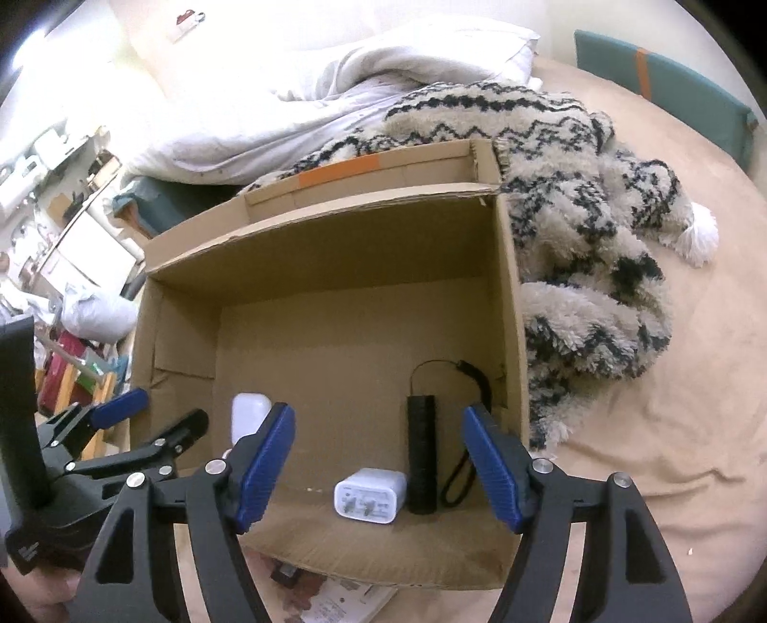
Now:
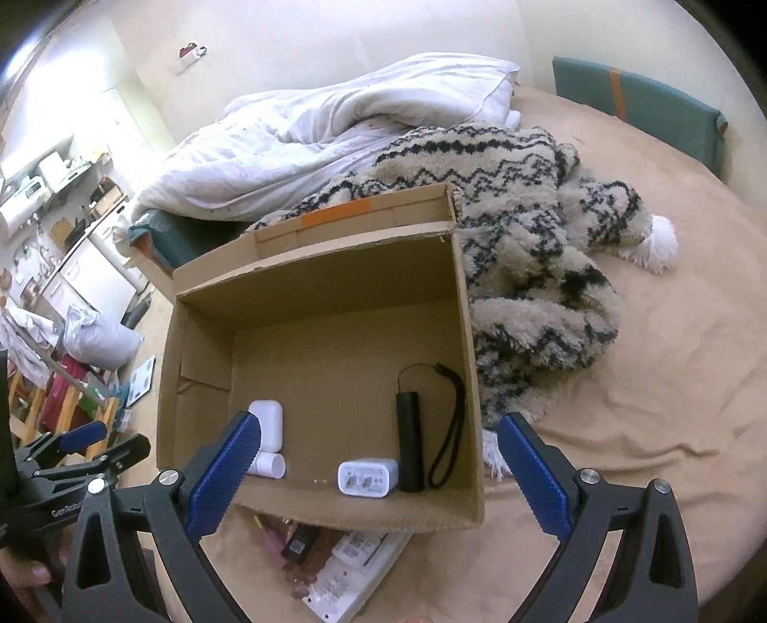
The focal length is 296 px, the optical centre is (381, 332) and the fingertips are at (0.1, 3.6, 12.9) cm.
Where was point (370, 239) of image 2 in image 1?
[383, 198]
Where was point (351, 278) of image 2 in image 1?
[355, 248]
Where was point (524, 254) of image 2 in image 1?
[569, 230]
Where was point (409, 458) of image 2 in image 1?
[420, 472]
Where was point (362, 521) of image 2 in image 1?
[362, 569]
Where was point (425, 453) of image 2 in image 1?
[439, 467]
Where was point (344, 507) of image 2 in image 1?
[341, 537]
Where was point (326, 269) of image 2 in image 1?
[328, 235]
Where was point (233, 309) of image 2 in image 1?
[214, 285]
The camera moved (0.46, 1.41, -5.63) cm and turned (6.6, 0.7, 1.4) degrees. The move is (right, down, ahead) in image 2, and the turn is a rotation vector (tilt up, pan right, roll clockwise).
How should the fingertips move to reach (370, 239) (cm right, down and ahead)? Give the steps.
Match in image 1: (383, 198)
Lens distortion: small
With the camera's turn undone = (383, 198) rotated by (-6.6, -0.7, -1.4) degrees = (377, 237)
Disparity in x = 377 - 370 = 7 px, too small to triangulate
Depth ~ 20.4 cm
Right of the camera ~ -0.8 cm
Down from the camera ~ -6.6 cm
Offset = (right, down, depth) - fingertips = (-0.8, -6.6, 20.4) - (0.1, 3.6, 12.9) = (-0.9, -10.2, 7.5) cm
If I closed now, would that point be between the fingertips? no
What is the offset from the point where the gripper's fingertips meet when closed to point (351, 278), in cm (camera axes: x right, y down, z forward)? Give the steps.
Match in image 1: (355, 248)
Lens distortion: small
With the camera's turn undone = (355, 248) rotated by (-6.6, -0.7, -1.4) degrees = (350, 284)
Disparity in y = 284 - 278 = 6 px, too small to triangulate
Depth ~ 24.4 cm
Right of the camera ~ -2.6 cm
Down from the camera ~ -4.6 cm
Offset = (right, down, depth) - fingertips = (-2.6, -4.6, 24.4) - (0.1, 3.6, 12.9) = (-2.7, -8.2, 11.5) cm
If I closed now, would that point be between the fingertips? no
